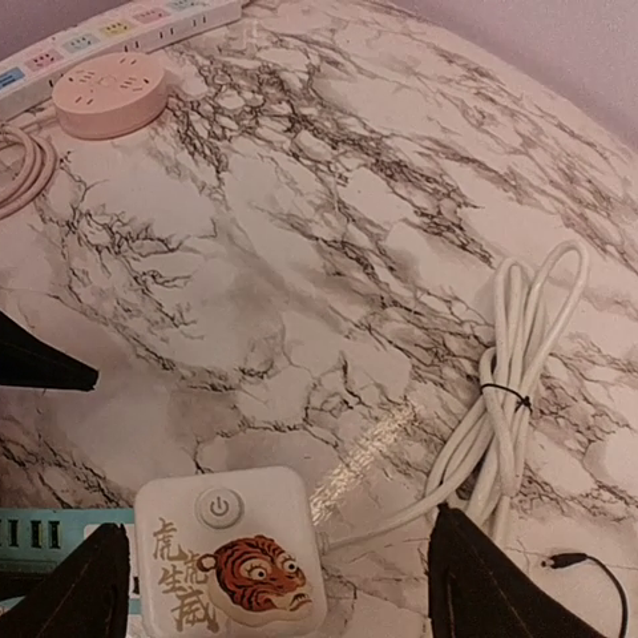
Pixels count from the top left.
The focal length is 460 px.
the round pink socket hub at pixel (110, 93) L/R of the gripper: Left
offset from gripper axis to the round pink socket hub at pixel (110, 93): Left 127 millimeters / up 106 millimeters
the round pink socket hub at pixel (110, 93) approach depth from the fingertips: 318 millimeters
